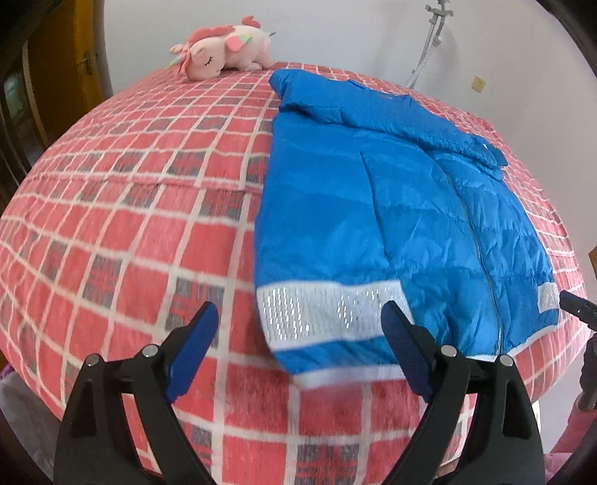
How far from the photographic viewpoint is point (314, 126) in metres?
0.258

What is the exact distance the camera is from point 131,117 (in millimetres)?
298

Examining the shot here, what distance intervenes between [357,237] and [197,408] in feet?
0.533

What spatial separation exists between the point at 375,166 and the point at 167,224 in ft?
0.692

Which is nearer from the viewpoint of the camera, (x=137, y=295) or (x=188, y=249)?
(x=137, y=295)

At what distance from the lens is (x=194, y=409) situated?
10.4 cm

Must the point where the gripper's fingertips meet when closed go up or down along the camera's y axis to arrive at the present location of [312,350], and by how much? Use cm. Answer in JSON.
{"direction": "down", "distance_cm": 2.3}

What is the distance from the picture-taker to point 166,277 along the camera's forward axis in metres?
0.150

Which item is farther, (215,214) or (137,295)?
(215,214)

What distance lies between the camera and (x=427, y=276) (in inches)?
6.29

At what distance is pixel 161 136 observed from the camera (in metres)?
0.257

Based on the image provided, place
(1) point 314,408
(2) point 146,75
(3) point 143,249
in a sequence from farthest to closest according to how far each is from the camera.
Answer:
1. (2) point 146,75
2. (3) point 143,249
3. (1) point 314,408

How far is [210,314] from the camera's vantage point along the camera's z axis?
0.332 feet

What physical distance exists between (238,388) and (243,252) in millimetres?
99

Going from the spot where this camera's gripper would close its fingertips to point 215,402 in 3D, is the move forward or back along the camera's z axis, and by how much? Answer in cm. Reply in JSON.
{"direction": "back", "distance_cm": 2.1}

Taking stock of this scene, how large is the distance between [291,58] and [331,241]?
1.205 meters

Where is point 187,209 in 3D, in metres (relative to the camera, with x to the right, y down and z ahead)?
(-0.100, -0.032, 0.189)

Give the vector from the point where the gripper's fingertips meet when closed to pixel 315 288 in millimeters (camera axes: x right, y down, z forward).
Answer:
(10, -9, 5)

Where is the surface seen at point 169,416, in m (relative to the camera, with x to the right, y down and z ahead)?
(-0.035, 0.047, 0.042)

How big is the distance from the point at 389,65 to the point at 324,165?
117.2 centimetres

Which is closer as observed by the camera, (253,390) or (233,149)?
(253,390)

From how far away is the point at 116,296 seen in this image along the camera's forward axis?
0.434 feet

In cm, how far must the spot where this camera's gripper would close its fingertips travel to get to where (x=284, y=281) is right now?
1.6

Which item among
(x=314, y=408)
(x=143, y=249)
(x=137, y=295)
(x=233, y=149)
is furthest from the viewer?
(x=233, y=149)

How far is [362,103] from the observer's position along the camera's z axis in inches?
11.29

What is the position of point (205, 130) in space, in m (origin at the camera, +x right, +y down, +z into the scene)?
(-0.129, -0.158, 0.270)

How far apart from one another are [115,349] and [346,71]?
919mm
